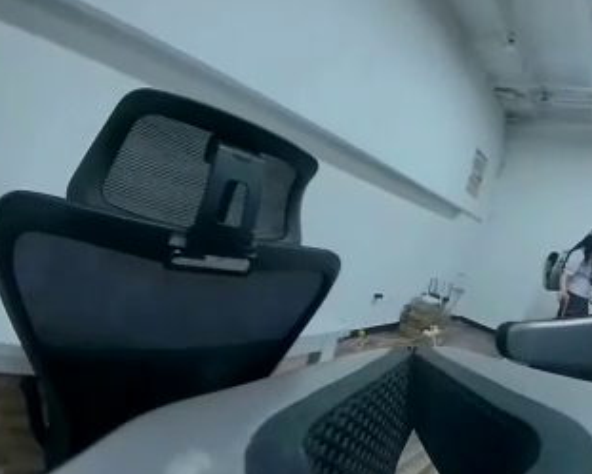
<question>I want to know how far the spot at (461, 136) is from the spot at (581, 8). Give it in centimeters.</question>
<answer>159.4 cm.</answer>
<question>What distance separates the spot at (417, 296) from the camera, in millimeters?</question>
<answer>2780 mm.</answer>
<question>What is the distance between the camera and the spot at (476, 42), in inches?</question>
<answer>77.2 in.</answer>
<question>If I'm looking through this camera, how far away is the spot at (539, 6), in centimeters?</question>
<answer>131.5 cm.</answer>
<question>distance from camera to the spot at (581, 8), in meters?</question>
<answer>1.056 m.</answer>
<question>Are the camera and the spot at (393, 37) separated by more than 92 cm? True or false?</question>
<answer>True.</answer>
